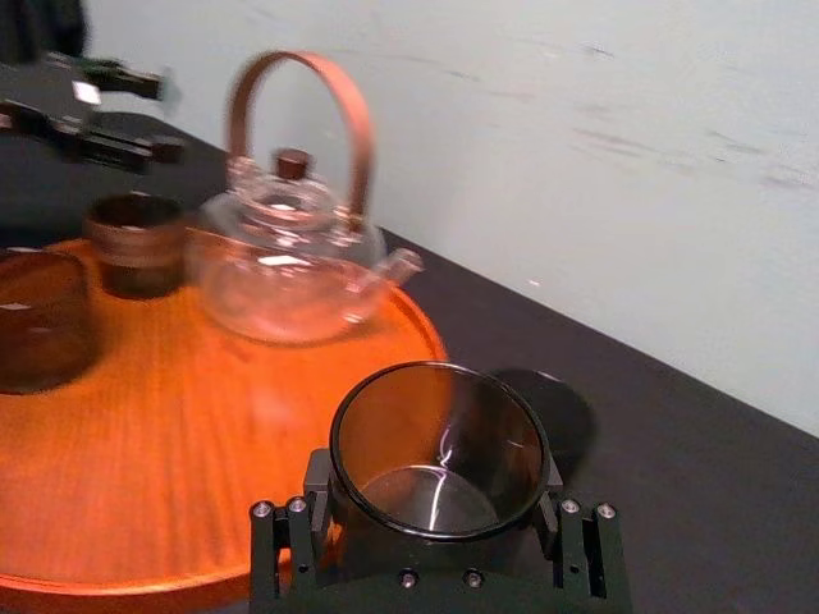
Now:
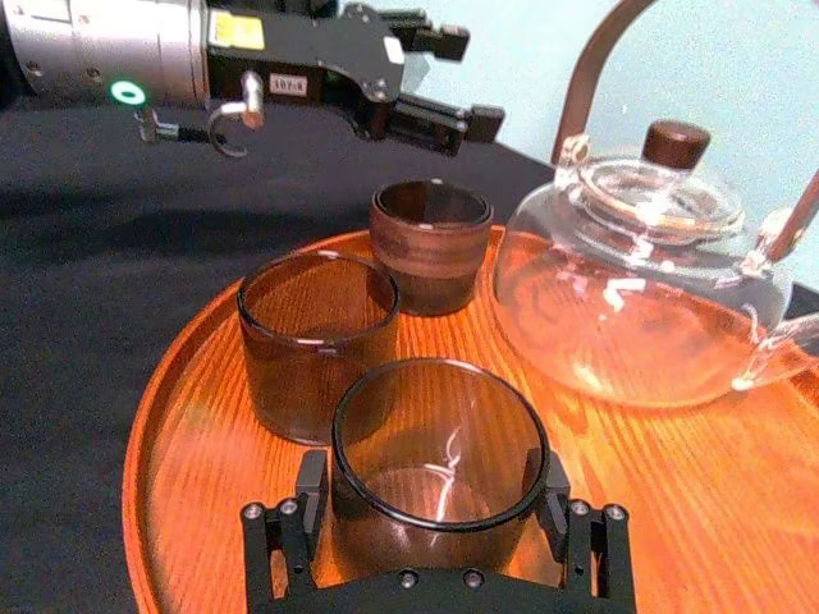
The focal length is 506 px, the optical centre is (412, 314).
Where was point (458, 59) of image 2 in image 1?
[154, 97]
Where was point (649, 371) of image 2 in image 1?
[290, 314]
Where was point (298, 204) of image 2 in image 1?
[33, 219]
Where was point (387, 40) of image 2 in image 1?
[75, 84]
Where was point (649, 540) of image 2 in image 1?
[281, 416]
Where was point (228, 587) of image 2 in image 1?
out of view
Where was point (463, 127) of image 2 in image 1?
[148, 152]
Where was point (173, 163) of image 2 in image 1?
out of view
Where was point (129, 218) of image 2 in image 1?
out of view
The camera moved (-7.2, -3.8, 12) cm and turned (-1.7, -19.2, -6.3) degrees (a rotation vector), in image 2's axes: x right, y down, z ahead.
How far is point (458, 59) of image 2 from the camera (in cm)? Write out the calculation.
Same point in image 1: (154, 97)
Lens distortion: small
Corrected for the turn = (154, 97) rotated by (1.7, 19.2, 6.3) degrees = (363, 85)
Disparity in x = 363 − 458 = -95 px
Pixels from centre = 363 − 412 = -49 px
Depth = (focal length × move right − pixels from centre × move ahead) / disparity = (506 × (-7.2) − (-49) × 12) / (-95) = (-3643.2 − (-588)) / (-95) = -3055.2 / (-95) = 32.2 cm
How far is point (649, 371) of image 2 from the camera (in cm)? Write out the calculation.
Same point in image 1: (290, 314)
Lens distortion: small
Corrected for the turn = (290, 314) rotated by (1.7, 19.2, 6.3) degrees = (463, 295)
Disparity in x = 463 − 649 = -186 px
Pixels from centre = 463 − 412 = 51 px
Depth = (focal length × move right − pixels from centre × move ahead) / disparity = (506 × (-7.2) − 51 × 12) / (-186) = (-3643.2 − 612) / (-186) = -4255.2 / (-186) = 22.9 cm
